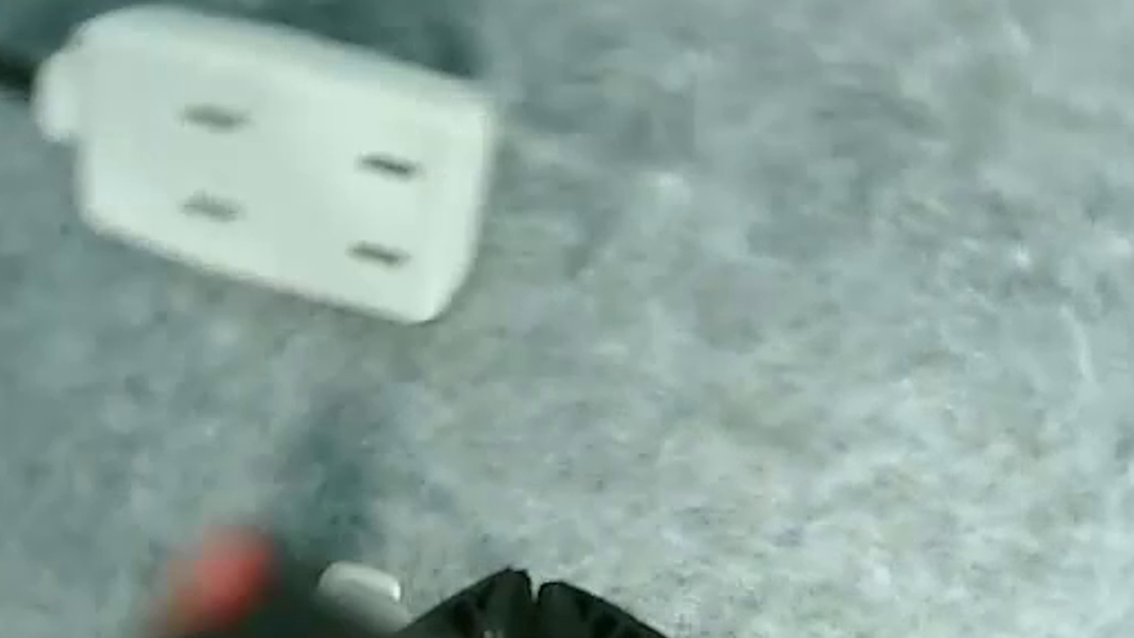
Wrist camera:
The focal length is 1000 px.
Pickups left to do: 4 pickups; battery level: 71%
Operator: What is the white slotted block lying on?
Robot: The white slotted block is lying on a mottled grey surface.
Operator: Estimate the physical length of the socket at (272, 163) from the picture. Give it in centimeters. Leave out the unit.
Robot: 5.9
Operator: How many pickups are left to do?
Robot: 4 pickups
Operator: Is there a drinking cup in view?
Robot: No, there isn't.
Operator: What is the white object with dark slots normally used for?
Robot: Plugging in electrical devices
Operator: Ignore everything else; how wide is the socket at (272, 163) in centimeters? Leave out the unit.
Robot: 3.3
Operator: Camera distance of the socket at (272, 163) in centimeters? Leave out the unit.
Robot: 12.5
